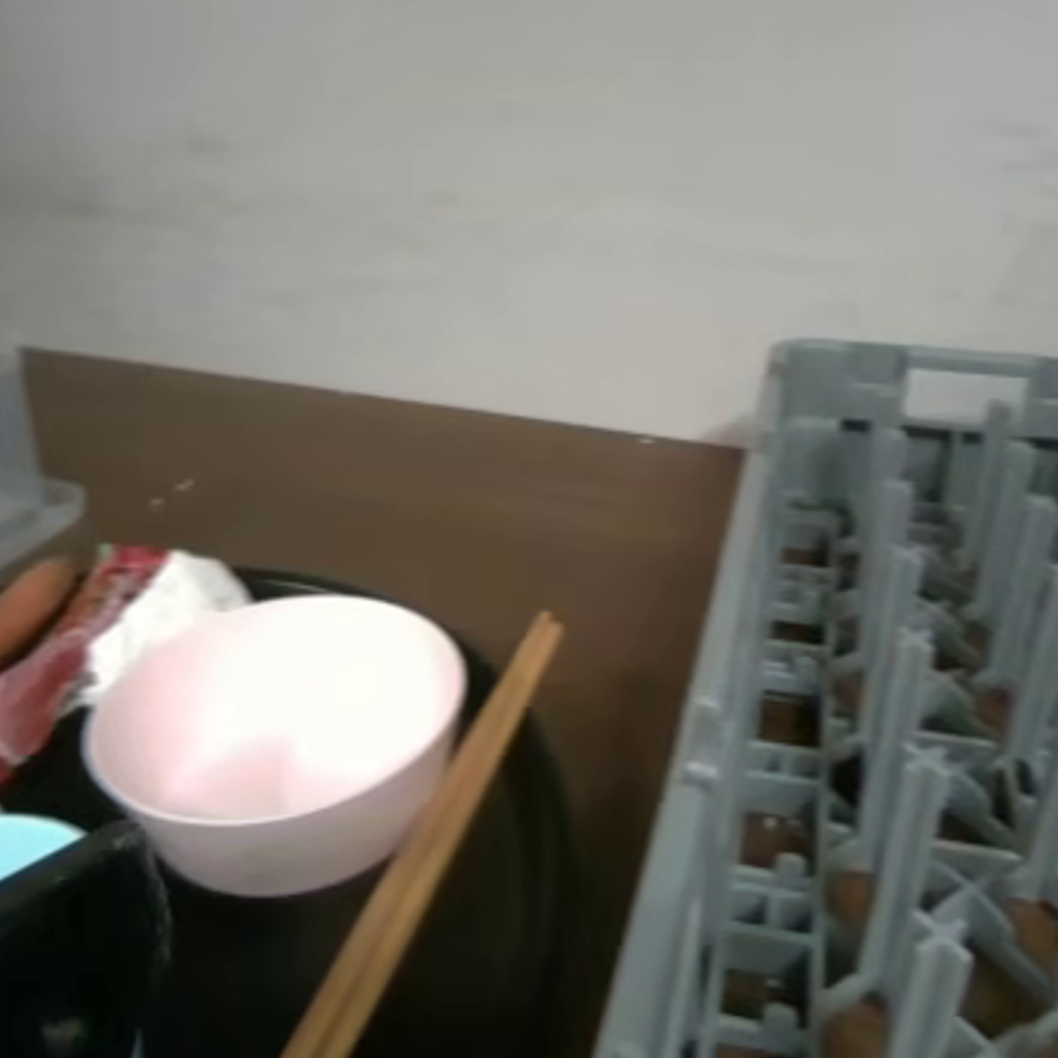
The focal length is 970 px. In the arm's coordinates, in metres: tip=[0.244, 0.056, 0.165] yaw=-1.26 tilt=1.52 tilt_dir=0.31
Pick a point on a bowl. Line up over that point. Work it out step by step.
Bowl: at (274, 723)
Spot straight below the gripper: below the image
Offset right in the image: about -0.128 m
Offset up in the image: about 0.221 m
Image right, in the arm's axes = (cos(yaw), sin(yaw)) = (cos(-1.26), sin(-1.26)) = (0.306, -0.952)
Image up, in the arm's axes = (-sin(yaw), cos(yaw)) = (0.952, 0.306)
Move = offset right * image right + offset up * image up = -0.128 * (0.306, -0.952) + 0.221 * (0.952, 0.306) = (0.171, 0.189) m
Target = tip + move = (0.244, 0.056) + (0.171, 0.189) = (0.415, 0.245) m
Distance to move = sqrt(0.171^2 + 0.189^2) = 0.255 m
Lined up already (within 0.02 m)? 0.255 >= 0.02, so no
